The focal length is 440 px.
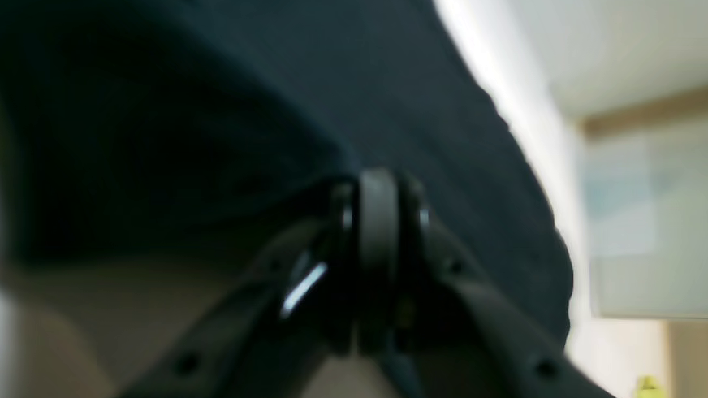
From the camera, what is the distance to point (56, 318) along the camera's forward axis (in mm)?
147

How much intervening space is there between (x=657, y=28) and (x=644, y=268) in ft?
1.24

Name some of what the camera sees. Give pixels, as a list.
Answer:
- cloth [203,93]

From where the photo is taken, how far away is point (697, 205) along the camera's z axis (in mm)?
708

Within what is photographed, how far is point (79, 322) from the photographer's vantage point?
14.8 cm

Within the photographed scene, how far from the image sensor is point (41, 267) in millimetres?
145

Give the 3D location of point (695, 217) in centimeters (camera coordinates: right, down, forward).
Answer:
(56.2, 3.0, 70.5)

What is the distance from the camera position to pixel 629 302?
72.6 cm

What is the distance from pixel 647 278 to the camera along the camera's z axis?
2.362ft

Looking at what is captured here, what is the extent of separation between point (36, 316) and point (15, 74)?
8.0cm

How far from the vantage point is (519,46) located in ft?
1.96

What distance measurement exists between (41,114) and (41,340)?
75 mm

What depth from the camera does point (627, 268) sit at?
0.74m

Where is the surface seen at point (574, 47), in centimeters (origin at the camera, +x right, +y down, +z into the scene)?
(33.9, -23.2, 68.2)

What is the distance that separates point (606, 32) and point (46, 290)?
0.74 metres
